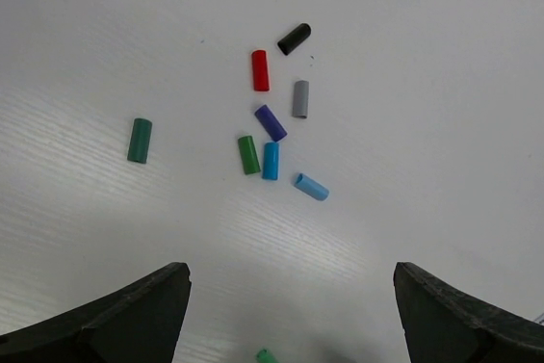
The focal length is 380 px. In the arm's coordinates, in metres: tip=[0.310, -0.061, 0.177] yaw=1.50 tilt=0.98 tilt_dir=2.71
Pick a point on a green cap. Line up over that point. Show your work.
Green cap: at (266, 358)
Going straight down, the gripper lands at: (202, 251)
Gap right in the picture ≈ 0.052 m
Gap up in the picture ≈ -0.093 m
Picture right, in the arm's axes = (cos(yaw), sin(yaw)) = (cos(1.50), sin(1.50)) = (0.071, 0.997)
Picture up, in the arm's axes = (-sin(yaw), cos(yaw)) = (-0.997, 0.071)
Move = gap right × picture right + gap up × picture up = 0.052 × (0.071, 0.997) + (-0.093) × (-0.997, 0.071) = (0.096, 0.045) m
Goal = tip + move = (0.310, -0.061) + (0.096, 0.045) = (0.406, -0.016) m
Length of the move = √(0.096² + 0.045²) = 0.106 m
Already lined up (within 0.02 m)? 0.106 ≥ 0.02, so no
